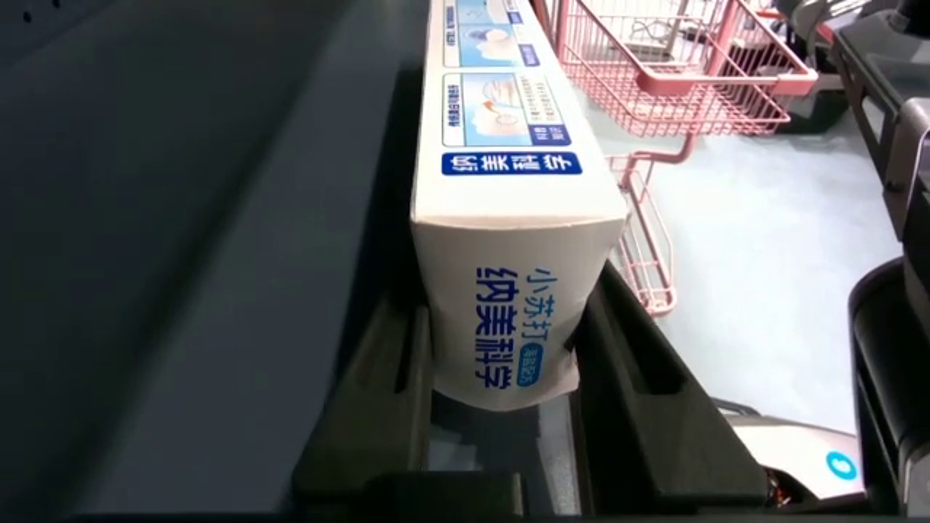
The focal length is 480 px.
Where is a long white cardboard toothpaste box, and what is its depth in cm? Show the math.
Position in the image: (518, 208)
Endpoints: (411, 205), (625, 205)
Size in pixels = 625 - 411 = 214 px
Actual size ≈ 3.8 cm
Distance from the camera = focal length * actual size / size in pixels = 480 * 3.8 / 214 = 8.5 cm
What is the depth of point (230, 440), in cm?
13.7
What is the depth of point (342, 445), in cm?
7.1
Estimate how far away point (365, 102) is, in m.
0.278
